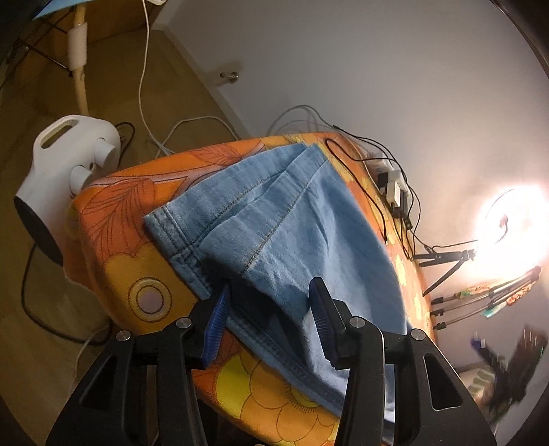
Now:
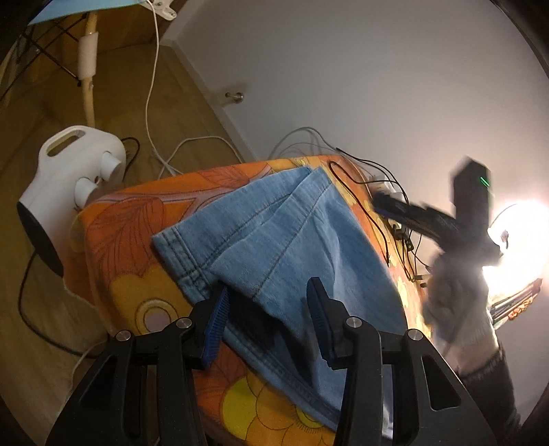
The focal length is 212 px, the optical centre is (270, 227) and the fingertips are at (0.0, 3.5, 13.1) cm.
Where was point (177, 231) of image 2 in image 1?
[167, 210]
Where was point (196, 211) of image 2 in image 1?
[187, 190]
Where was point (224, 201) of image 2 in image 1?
[215, 179]
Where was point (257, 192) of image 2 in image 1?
[250, 169]
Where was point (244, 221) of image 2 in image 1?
[236, 198]
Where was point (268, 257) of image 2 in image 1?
[260, 233]
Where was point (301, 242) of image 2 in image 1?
[294, 217]
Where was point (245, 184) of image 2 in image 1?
[237, 161]
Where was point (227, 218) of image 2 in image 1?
[218, 195]
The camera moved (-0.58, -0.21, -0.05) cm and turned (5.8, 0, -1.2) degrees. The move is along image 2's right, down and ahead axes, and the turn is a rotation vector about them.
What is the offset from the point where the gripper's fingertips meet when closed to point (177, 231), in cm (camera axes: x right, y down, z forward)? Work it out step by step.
In image 1: (167, 210)
Lens distortion: small
With the camera's turn undone = (167, 210) rotated by (-5.8, 0, 1.2) degrees = (168, 229)
Parallax in x = 168 − 177 = -9 px, too small to triangulate
Estimated depth ≈ 11.5 cm
Right of the camera ≈ -5.5 cm
Down from the camera ≈ 0.2 cm
From the fingertips = (right, down, depth) − fingertips = (-5.5, 0.2, 11.5) − (0.0, 3.5, 13.1) = (-5.5, -3.3, -1.6) cm
Between the fingers? no
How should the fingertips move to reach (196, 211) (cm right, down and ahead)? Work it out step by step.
In image 1: (187, 190)
Lens distortion: small
With the camera's turn undone = (187, 190) rotated by (-5.8, 0, 1.2) degrees = (189, 210)
Parallax in x = 189 − 196 = -7 px, too small to triangulate
Estimated depth ≈ 13.6 cm
Right of the camera ≈ -5.0 cm
Down from the camera ≈ -1.1 cm
From the fingertips = (right, down, depth) − fingertips = (-5.0, -1.1, 13.6) − (0.0, 3.5, 13.1) = (-5.0, -4.6, 0.5) cm
Between the fingers? no
